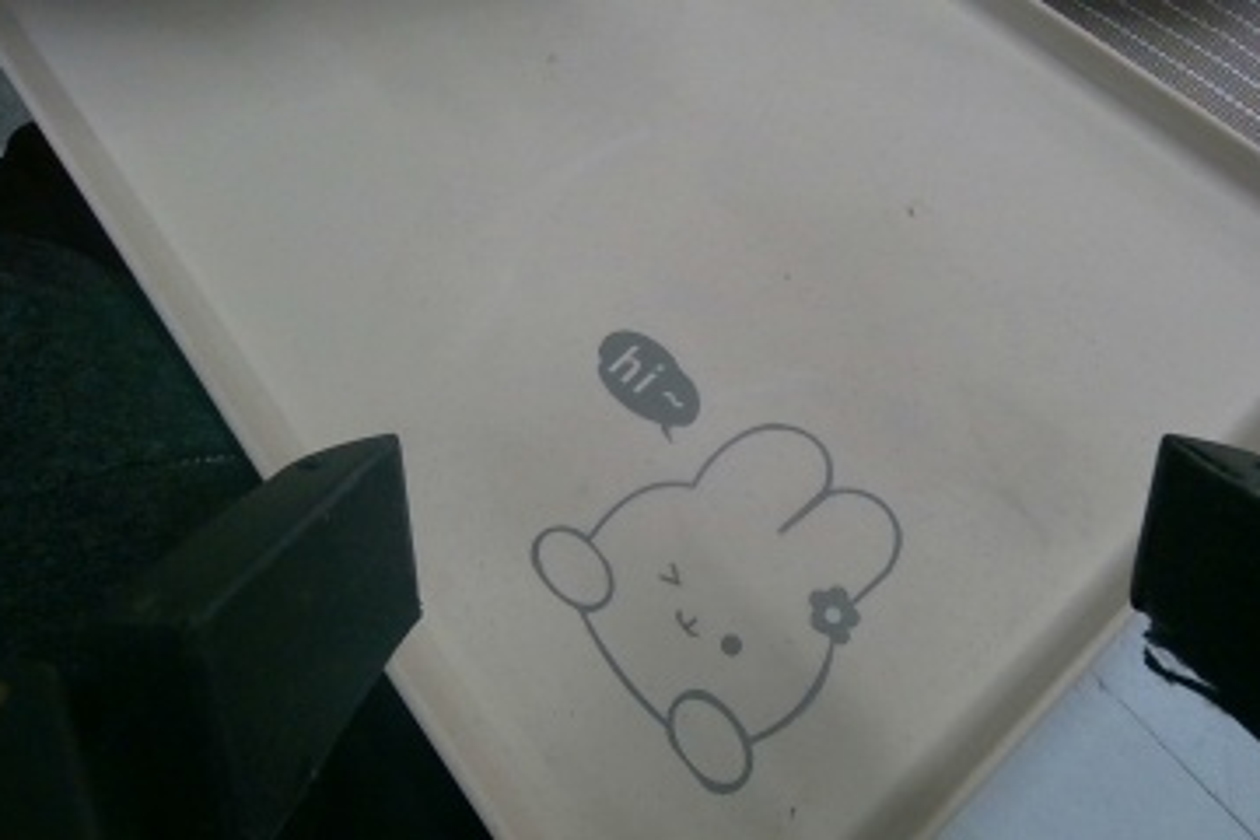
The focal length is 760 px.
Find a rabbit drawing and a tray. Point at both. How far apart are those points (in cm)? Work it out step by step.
Rabbit drawing: at (715, 593), depth ≈ 17.0 cm
Tray: at (838, 211), depth ≈ 21.8 cm
Difference in the image plane ≈ 10.5 cm
Depth difference = 21.8 − 17.0 = 4.8 cm
Straight-line distance = √(difference in the image plane² + depth difference²) = √(10.5² + 4.8²) = 11.5 cm
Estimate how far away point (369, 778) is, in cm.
15.2
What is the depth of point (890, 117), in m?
0.236
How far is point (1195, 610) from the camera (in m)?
0.087
